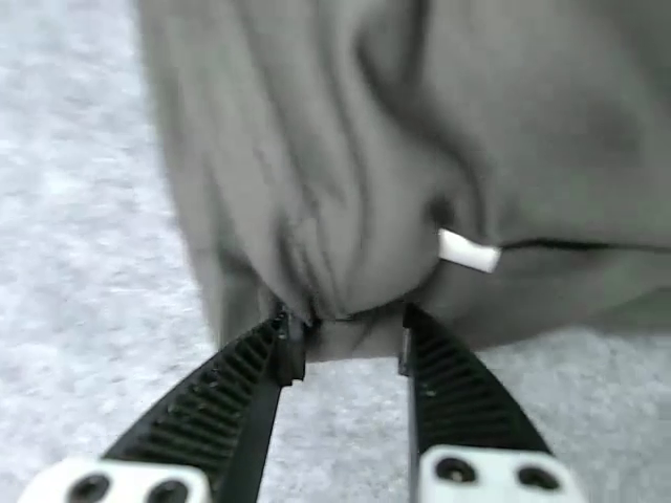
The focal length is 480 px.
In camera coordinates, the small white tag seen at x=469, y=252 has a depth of 0.118 meters.
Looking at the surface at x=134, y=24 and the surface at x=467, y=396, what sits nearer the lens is the surface at x=467, y=396.
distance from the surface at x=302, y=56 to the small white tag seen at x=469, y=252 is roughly 0.061 meters
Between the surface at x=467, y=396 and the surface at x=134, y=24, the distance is 0.111 meters.
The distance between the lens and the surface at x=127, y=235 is 0.131 meters.
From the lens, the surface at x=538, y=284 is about 0.118 meters away.
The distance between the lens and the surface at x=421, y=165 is 0.111 meters.
